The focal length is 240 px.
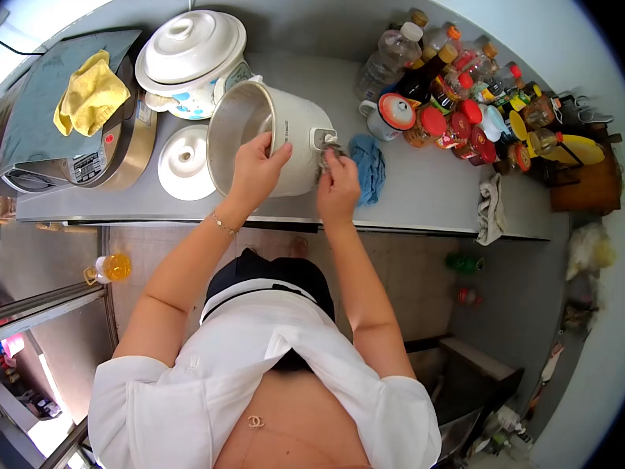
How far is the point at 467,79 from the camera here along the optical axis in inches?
14.77

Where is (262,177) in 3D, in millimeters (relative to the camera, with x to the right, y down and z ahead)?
(-59, -69, 280)

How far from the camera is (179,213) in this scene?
0.524 meters

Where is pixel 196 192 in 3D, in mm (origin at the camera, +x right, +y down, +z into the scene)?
(-262, -98, 499)

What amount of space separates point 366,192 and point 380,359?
359mm

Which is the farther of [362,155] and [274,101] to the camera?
[362,155]

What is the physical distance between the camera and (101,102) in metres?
0.250

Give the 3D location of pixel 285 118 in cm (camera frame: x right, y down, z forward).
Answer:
(-3.4, -16.0, 30.4)

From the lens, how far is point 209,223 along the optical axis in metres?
0.273

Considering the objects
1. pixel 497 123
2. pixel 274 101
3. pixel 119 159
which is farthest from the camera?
pixel 497 123

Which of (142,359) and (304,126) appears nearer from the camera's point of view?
(142,359)

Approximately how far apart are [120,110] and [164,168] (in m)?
0.199

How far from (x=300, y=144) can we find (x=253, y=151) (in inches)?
3.33

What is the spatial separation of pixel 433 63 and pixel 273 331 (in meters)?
0.566

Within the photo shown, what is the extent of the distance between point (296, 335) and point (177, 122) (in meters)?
0.543

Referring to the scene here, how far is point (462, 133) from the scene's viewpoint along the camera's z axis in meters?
0.491

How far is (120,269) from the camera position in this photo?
44.07 inches

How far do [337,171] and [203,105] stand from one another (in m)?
0.323

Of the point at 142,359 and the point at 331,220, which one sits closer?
the point at 142,359

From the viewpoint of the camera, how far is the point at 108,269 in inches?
41.42

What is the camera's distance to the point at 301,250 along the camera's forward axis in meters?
1.319

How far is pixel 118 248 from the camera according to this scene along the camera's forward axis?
1.168 meters

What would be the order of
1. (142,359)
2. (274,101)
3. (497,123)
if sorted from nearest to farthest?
(142,359) < (274,101) < (497,123)
